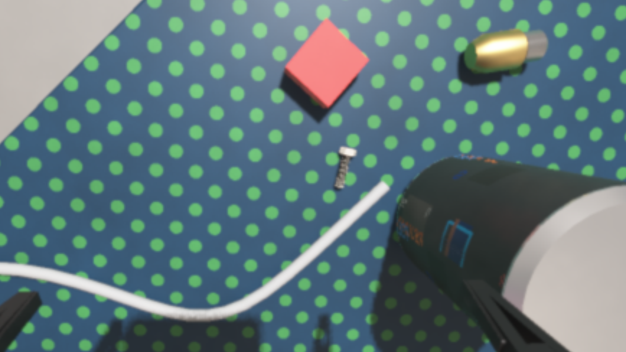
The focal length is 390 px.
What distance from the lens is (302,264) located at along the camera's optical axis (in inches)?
8.74

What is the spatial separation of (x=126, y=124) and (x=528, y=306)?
0.20 meters

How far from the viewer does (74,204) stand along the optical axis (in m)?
0.21

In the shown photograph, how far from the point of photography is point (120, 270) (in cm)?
21.6

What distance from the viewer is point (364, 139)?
22.3 centimetres

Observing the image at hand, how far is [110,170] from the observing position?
0.680 ft

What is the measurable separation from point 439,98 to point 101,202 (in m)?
0.20

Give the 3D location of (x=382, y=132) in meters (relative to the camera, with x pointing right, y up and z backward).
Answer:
(0.038, 0.024, -0.224)

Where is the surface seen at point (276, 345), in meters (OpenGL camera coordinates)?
(-0.023, -0.105, -0.235)

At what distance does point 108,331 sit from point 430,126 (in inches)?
8.77

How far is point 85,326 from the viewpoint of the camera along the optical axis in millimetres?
218

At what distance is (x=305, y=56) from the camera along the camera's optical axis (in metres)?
0.20

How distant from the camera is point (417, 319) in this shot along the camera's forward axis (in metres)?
0.24

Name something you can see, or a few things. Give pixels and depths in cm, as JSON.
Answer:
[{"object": "bolt", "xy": [344, 165], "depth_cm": 21.8}, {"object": "can", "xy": [571, 258], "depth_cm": 12.4}, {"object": "plug", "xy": [505, 49], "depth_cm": 20.6}, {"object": "block", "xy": [325, 64], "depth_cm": 19.7}]
